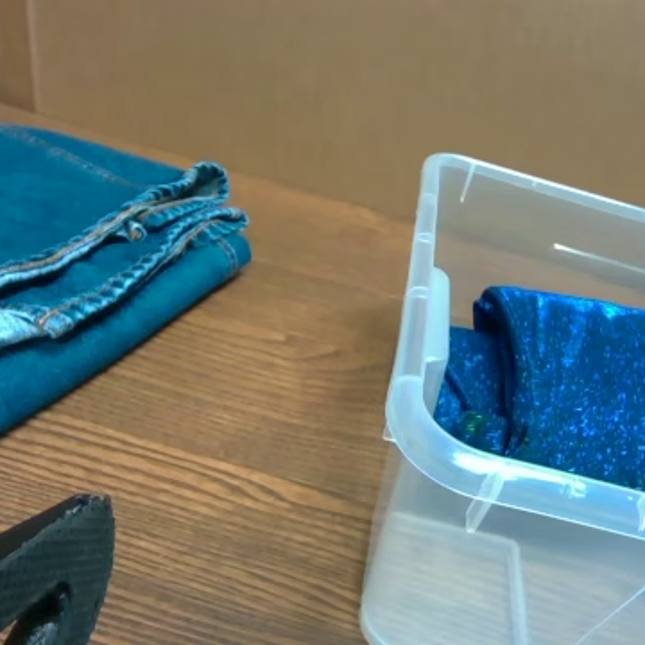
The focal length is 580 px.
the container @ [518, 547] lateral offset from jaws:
right: 1.6 inches
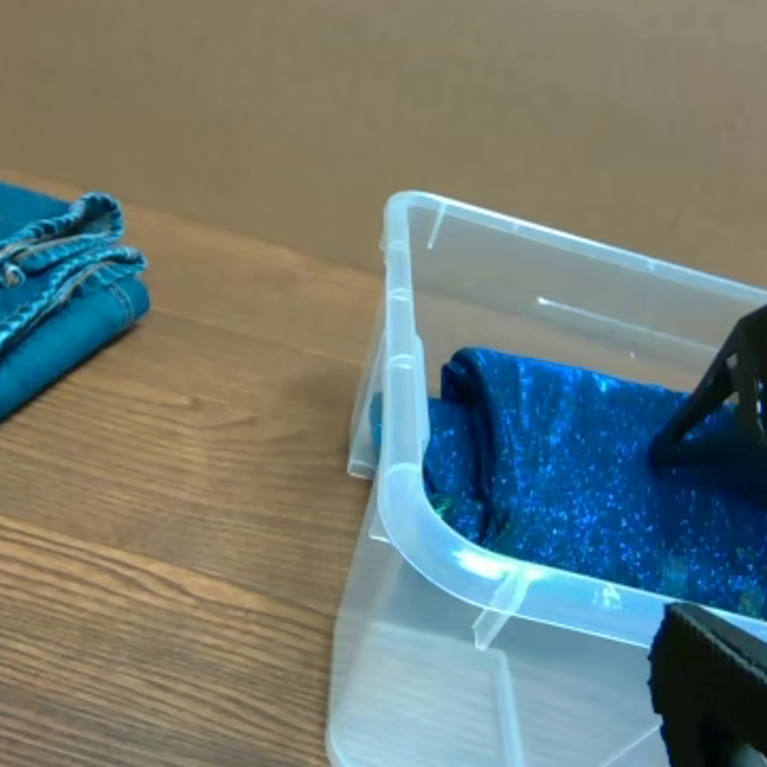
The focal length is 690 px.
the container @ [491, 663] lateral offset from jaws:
right: 1.8 inches
